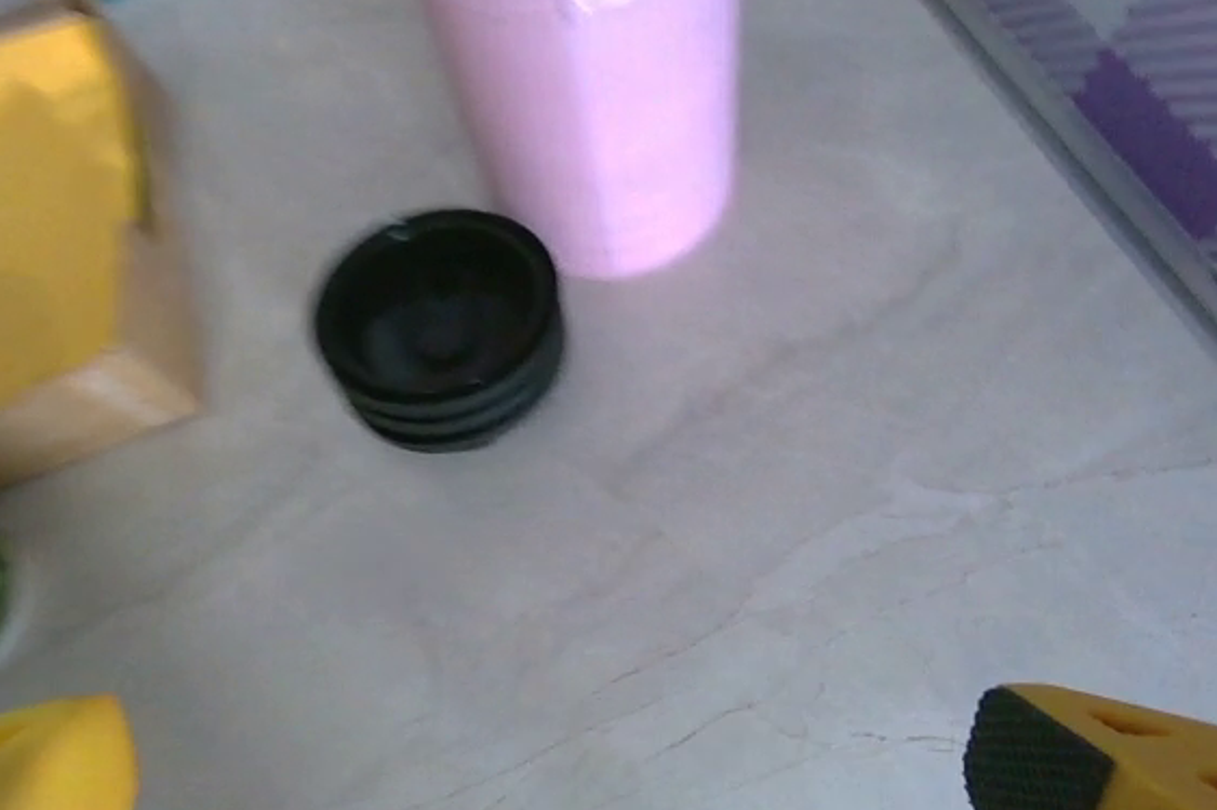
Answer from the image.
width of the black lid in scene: 3.3in
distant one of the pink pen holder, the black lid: the black lid
